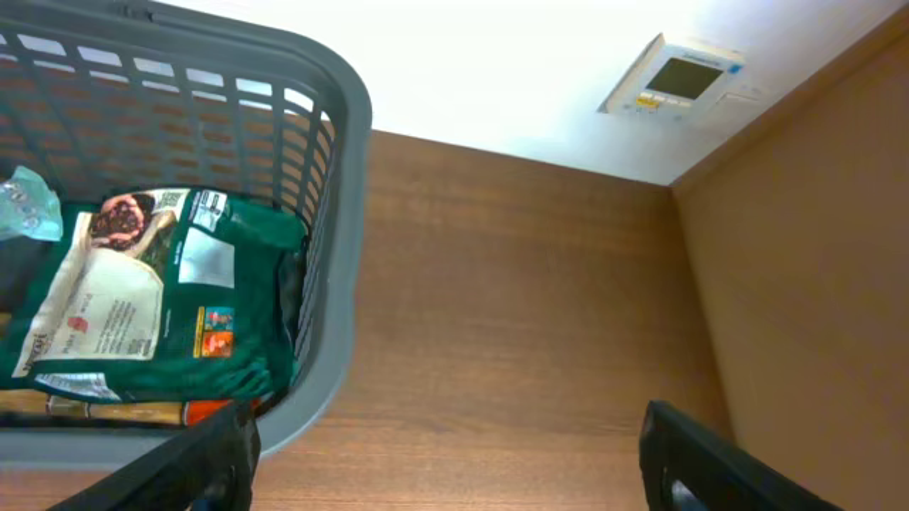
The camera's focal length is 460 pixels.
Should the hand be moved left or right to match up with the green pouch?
left
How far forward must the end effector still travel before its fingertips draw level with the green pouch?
about 24 cm
